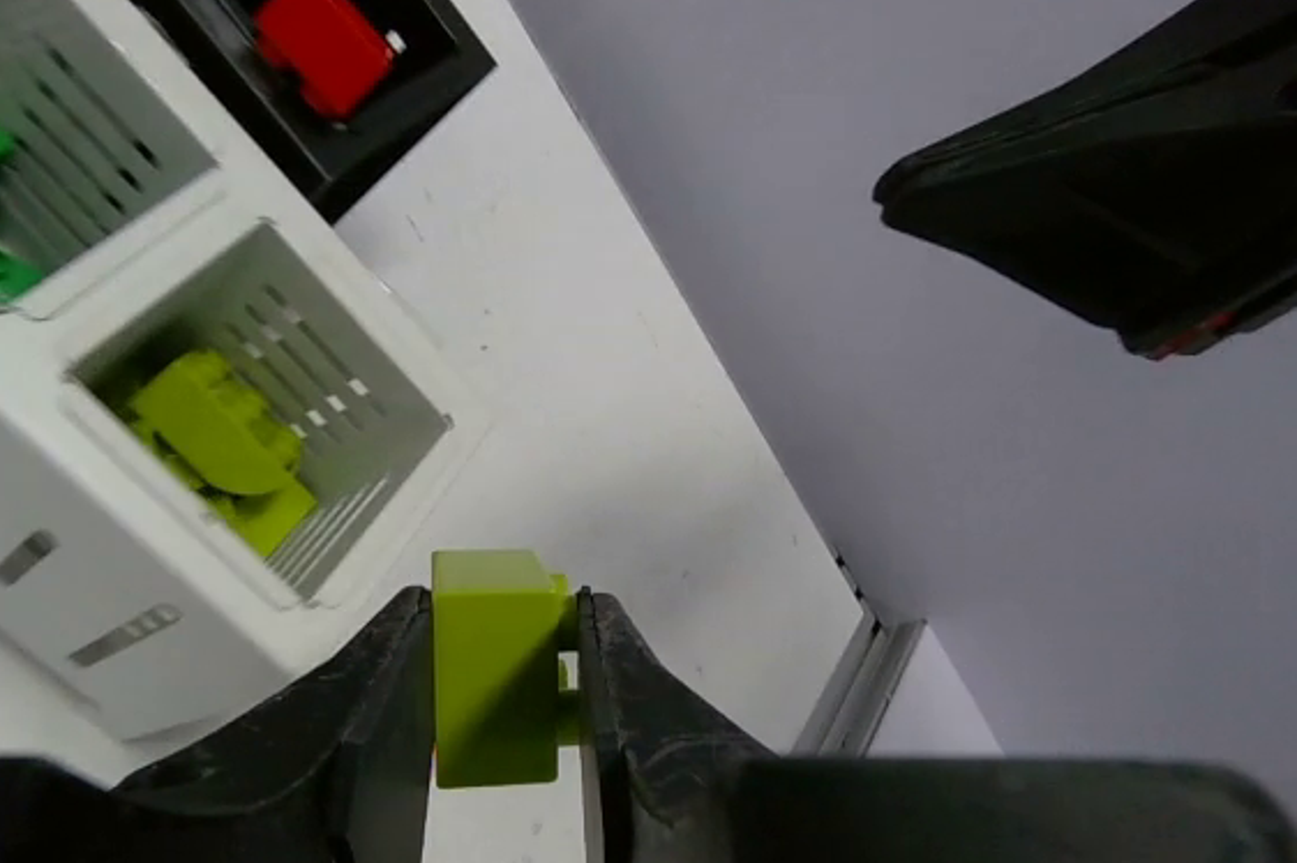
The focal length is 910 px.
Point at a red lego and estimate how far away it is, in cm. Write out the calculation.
Pixel: (315, 33)
Edge pixels: (293, 71), (356, 7)
Apparent size = sqrt((356 - 293)**2 + (71 - 7)**2) = 90 px
Actual size ~ 2.5 cm
Distance from the camera = focal length * actual size / apparent size = 910 * 2.5 / 90 = 25.3 cm
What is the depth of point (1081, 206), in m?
0.208
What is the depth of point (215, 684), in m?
0.231
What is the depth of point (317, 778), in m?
0.073
